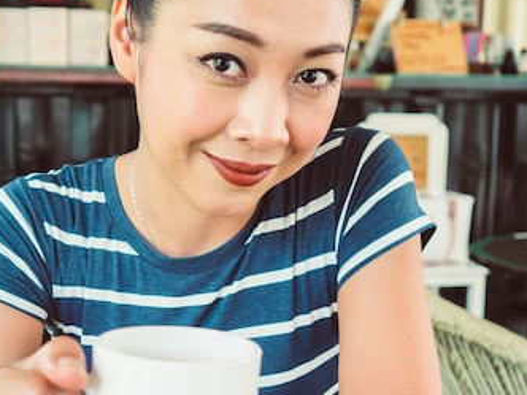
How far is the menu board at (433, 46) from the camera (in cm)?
414.5
